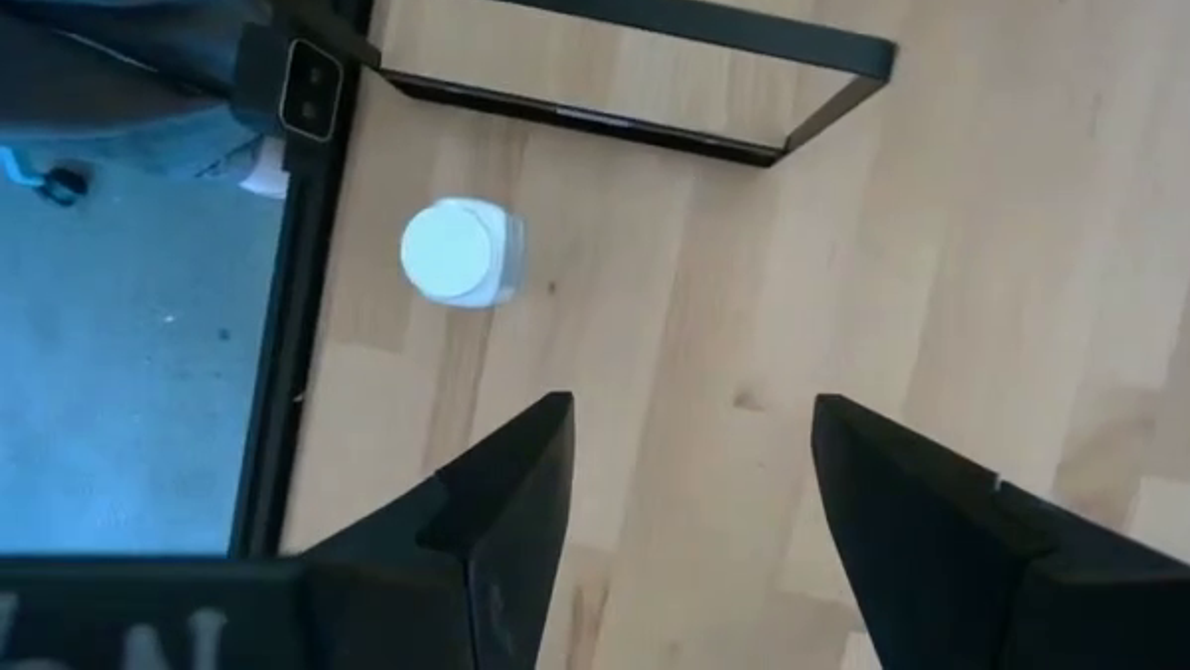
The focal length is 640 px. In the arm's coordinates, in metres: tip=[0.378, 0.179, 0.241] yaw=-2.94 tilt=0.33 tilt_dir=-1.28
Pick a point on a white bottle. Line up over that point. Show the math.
White bottle: at (465, 235)
Going straight down, the gripper lands at: (667, 326)
Gap right in the picture ~ -0.087 m
Gap up in the picture ~ 0.043 m
Picture right, in the arm's axes = (cos(yaw), sin(yaw)) = (cos(-2.94), sin(-2.94)) = (-0.980, -0.200)
Picture up, in the arm's axes = (-sin(yaw), cos(yaw)) = (0.200, -0.980)
Move = gap right * picture right + gap up * picture up = -0.087 * (-0.980, -0.200) + 0.043 * (0.200, -0.980) = (0.094, -0.025) m
Target = tip + move = (0.378, 0.179) + (0.094, -0.025) = (0.472, 0.154) m
Length of the move = sqrt(0.094**2 + (-0.025)**2) = 0.097 m
Already lined up (within 0.02 m)? 0.097 >= 0.02, so no
